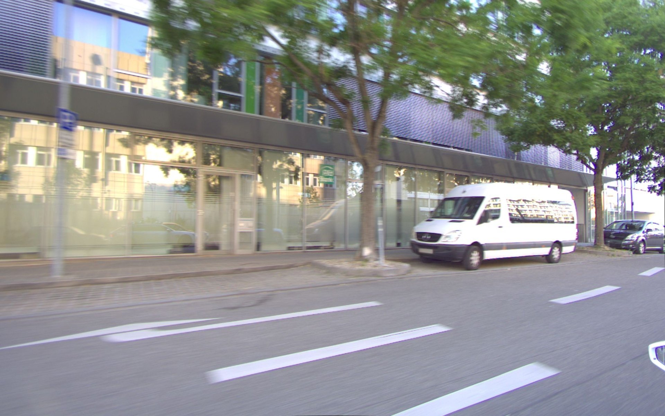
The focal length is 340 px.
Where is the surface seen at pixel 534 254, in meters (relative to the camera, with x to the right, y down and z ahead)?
(7.95, 1.70, 13.56)

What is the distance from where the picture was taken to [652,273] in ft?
30.9

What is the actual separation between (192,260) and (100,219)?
288cm

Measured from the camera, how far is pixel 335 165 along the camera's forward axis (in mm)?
13616

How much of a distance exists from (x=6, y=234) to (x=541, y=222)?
15.5m

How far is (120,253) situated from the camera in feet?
31.5

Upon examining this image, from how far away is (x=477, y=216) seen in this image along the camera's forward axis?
9.88 m

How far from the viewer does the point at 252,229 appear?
11512 millimetres

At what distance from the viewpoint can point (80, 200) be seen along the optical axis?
922 centimetres

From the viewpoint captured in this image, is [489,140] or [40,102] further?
[489,140]

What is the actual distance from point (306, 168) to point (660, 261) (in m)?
13.8

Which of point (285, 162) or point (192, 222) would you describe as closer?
point (192, 222)

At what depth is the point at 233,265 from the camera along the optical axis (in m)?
8.49

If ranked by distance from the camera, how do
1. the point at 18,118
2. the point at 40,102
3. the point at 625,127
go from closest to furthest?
the point at 40,102, the point at 18,118, the point at 625,127

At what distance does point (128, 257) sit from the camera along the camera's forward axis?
965 centimetres

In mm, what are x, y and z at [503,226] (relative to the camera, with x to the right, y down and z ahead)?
(5168, 463, 10488)

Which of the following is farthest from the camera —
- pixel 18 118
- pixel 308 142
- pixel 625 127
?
pixel 625 127

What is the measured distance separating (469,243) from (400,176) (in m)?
6.25

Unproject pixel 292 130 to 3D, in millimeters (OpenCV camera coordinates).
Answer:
(-1376, -2469, 11032)

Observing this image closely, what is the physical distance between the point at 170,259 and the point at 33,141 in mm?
4576

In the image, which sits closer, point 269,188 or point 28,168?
point 28,168

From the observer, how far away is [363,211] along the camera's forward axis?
354 inches

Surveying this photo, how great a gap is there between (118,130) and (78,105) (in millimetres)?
1367
